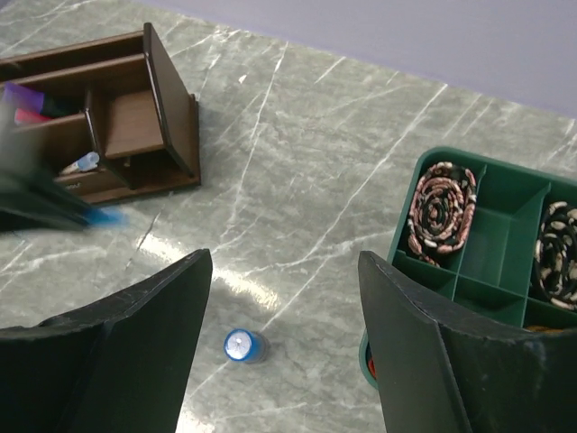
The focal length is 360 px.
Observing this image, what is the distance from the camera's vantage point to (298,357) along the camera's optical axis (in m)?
0.368

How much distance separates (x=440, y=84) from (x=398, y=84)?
0.057 meters

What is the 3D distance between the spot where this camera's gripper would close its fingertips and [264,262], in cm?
26.6

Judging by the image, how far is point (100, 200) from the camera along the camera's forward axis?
0.445 meters

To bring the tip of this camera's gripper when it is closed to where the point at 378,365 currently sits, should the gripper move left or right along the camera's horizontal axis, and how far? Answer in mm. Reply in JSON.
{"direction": "right", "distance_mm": 32}

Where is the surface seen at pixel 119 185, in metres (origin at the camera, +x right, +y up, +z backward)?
(-0.220, 0.036, -0.441)

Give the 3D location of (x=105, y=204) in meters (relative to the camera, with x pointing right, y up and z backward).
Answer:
(-0.247, 0.013, -0.460)

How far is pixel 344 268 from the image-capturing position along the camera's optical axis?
1.312ft

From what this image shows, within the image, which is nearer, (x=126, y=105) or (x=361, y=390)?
(x=361, y=390)

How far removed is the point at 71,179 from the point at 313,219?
0.290 meters

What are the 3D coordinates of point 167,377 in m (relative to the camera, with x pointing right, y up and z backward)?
(-0.037, -0.047, -0.101)

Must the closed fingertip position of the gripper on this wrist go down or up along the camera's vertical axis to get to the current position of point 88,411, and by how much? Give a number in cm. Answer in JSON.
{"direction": "down", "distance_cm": 1.9}

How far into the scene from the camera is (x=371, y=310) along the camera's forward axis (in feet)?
0.406

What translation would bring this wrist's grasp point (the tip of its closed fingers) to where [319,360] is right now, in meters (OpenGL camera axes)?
(0.031, -0.132, -0.217)

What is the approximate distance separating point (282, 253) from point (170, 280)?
309 mm

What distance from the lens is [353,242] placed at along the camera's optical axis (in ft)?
1.348

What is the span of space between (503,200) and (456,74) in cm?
19.2

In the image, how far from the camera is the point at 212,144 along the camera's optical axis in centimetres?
48.1

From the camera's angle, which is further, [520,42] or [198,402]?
[520,42]

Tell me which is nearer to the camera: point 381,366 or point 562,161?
point 381,366

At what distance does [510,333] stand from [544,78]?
48.1 centimetres

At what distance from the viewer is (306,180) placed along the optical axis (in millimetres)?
447

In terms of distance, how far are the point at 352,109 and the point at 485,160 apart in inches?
7.74

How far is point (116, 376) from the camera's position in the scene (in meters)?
0.074

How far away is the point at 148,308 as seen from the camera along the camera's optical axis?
8.9 cm

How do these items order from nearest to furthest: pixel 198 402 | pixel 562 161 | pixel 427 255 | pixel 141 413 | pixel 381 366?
pixel 141 413 → pixel 381 366 → pixel 427 255 → pixel 198 402 → pixel 562 161

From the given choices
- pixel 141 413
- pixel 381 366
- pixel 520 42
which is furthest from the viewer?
pixel 520 42
